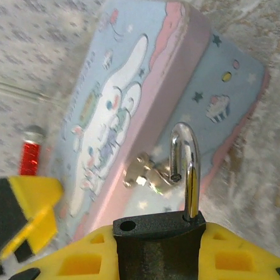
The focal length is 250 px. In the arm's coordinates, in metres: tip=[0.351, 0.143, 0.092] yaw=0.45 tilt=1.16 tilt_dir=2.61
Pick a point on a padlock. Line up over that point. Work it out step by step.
Padlock: pixel (153, 254)
Where the gripper would land: (265, 243)
Gap right in the picture ≈ 0.009 m (as if seen from straight overhead; perspective puts the point's pixel left of the landing spot)
Gap up in the picture ≈ -0.004 m
Picture right, in the arm's axes = (cos(yaw), sin(yaw)) = (cos(0.45), sin(0.45)) = (0.900, 0.435)
Picture up, in the arm's axes = (-sin(yaw), cos(yaw)) = (-0.435, 0.900)
Move = gap right × picture right + gap up × picture up = 0.009 × (0.900, 0.435) + (-0.004) × (-0.435, 0.900) = (0.010, 0.000) m
New position = tip + move = (0.351, 0.143) + (0.010, 0.000) = (0.361, 0.143) m
Length of the move = √(0.010² + 0.000²) = 0.010 m
Lined up before moving (within 0.02 m)? 0.010 < 0.02, so yes
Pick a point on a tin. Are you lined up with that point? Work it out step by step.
Tin: pixel (109, 103)
Where the gripper would land: (265, 243)
Gap right in the picture ≈ -0.045 m
Gap up in the picture ≈ 0.087 m
Picture right, in the arm's axes = (cos(yaw), sin(yaw)) = (cos(0.45), sin(0.45)) = (0.900, 0.435)
Picture up, in the arm's axes = (-sin(yaw), cos(yaw)) = (-0.435, 0.900)
Move = gap right × picture right + gap up × picture up = -0.045 × (0.900, 0.435) + 0.087 × (-0.435, 0.900) = (-0.078, 0.059) m
New position = tip + move = (0.351, 0.143) + (-0.078, 0.059) = (0.273, 0.202) m
Length of the move = √((-0.078)² + 0.059²) = 0.098 m
Lined up (within 0.02 m)? 0.098 ≥ 0.02, so no
